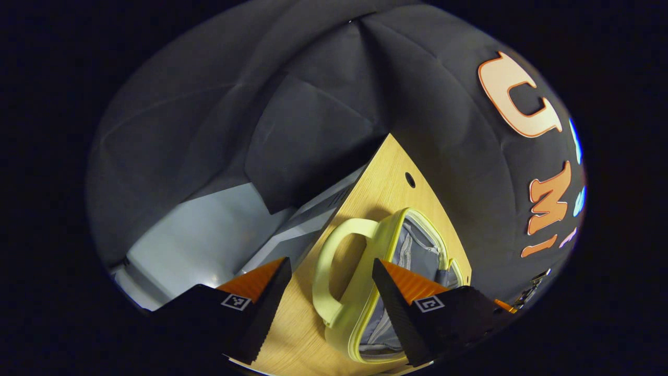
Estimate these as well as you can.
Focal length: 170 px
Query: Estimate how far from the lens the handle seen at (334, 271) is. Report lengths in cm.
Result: about 19.3 centimeters
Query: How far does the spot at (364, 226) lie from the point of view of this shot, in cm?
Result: about 21.6 centimeters
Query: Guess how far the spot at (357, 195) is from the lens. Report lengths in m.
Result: about 0.302 meters
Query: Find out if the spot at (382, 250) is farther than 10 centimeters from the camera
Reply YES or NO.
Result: YES
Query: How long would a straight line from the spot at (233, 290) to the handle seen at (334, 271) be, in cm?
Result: about 14.4 centimeters
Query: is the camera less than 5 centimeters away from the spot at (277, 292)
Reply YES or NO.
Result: NO
